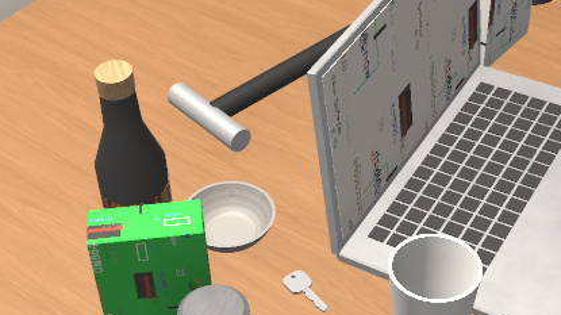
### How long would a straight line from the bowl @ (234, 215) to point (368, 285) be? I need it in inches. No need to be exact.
distance from the bowl @ (234, 215) to point (368, 285) is roughly 6 inches

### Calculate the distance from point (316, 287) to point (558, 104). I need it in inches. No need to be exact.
A straight line from point (316, 287) to point (558, 104) would be 14 inches long.

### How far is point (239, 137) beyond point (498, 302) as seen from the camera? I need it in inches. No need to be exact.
The front-to-back separation from point (498, 302) back to point (239, 137) is 7 inches.

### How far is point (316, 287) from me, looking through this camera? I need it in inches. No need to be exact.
The range from the camera to point (316, 287) is 37 inches.

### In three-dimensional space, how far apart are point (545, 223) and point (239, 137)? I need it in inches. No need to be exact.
Taking depth into account, point (545, 223) and point (239, 137) are 12 inches apart.

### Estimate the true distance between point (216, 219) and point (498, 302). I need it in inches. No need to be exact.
Measured point to point, point (216, 219) and point (498, 302) are 11 inches apart.

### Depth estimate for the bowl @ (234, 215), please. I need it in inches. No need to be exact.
The bowl @ (234, 215) has a depth from the camera of 40 inches.

